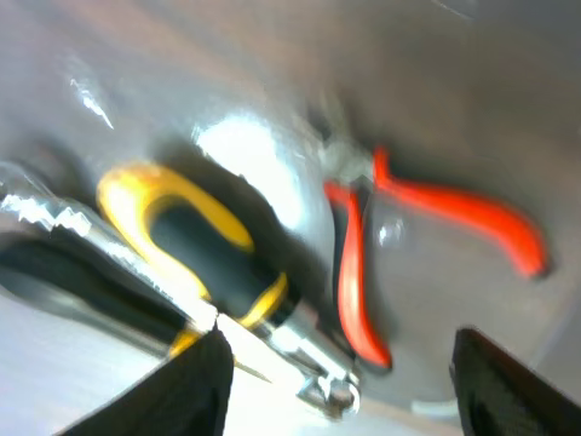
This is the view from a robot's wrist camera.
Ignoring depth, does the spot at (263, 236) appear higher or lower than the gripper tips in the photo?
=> higher
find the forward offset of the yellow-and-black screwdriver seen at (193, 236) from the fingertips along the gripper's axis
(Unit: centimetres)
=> 4.8 centimetres
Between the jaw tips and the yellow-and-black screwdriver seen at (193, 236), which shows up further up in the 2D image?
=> the yellow-and-black screwdriver seen at (193, 236)
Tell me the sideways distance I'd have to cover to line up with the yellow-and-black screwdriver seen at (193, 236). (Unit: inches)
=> 2.0 inches to the left
